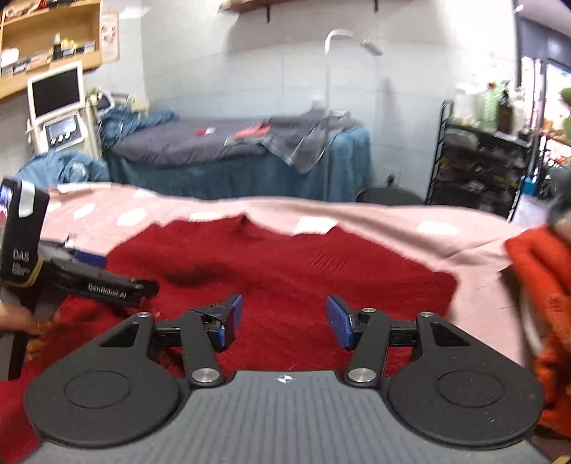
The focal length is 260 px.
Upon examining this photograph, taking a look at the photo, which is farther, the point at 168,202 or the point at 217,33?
the point at 217,33

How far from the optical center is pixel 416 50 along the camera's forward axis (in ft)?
3.29

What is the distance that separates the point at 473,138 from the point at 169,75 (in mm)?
2375

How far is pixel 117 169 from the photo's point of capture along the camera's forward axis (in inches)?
55.60

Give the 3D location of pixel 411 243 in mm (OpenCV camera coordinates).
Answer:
(167, 12, 332)

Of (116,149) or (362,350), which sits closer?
(362,350)

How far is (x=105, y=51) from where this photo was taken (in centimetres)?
165.3

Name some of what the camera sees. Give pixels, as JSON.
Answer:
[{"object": "orange garment", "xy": [546, 303]}]

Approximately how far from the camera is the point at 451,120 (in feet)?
2.42

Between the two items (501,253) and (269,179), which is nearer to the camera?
(501,253)

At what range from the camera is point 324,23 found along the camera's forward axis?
1.17 meters

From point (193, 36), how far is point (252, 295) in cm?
228.1

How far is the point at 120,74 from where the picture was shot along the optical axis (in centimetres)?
190.4

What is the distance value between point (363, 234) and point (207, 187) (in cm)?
88.1

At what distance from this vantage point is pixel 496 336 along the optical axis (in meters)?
0.18

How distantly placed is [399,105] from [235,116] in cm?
114.0

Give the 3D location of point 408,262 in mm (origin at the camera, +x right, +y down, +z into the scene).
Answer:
(132, 30, 269)

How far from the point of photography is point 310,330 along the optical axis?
21.2 centimetres
